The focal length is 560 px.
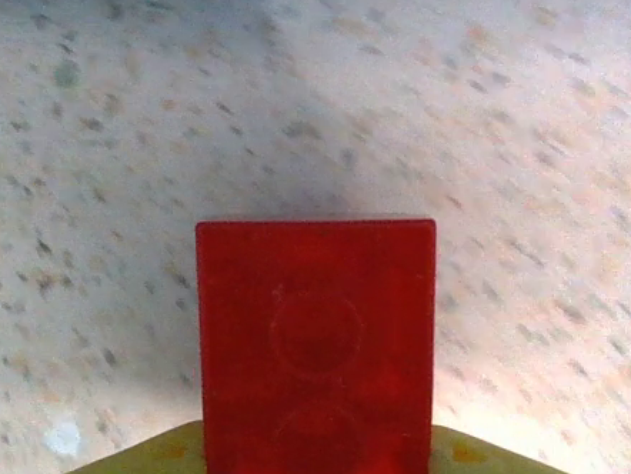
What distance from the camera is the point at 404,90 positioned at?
107 millimetres

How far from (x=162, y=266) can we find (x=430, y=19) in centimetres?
7.0

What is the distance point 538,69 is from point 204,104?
6.5cm

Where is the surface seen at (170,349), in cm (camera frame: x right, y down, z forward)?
(-2.9, 2.2, 11.0)

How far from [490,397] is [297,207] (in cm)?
5.9

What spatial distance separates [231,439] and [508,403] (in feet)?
0.233

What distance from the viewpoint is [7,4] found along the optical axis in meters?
0.098

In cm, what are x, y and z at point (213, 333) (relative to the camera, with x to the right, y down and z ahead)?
(-1.3, 1.3, 7.2)

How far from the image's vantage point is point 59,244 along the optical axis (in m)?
0.105

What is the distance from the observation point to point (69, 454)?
111mm

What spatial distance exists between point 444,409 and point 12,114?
103mm

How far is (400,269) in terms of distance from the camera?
74 millimetres

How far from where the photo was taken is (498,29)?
10.8 cm

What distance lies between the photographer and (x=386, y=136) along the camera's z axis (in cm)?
10.8

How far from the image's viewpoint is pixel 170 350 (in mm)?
110

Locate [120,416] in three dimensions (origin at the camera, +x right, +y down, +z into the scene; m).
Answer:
(-0.040, 0.036, 0.111)

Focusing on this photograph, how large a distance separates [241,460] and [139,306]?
1.79 inches

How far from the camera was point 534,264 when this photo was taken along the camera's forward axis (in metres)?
0.116
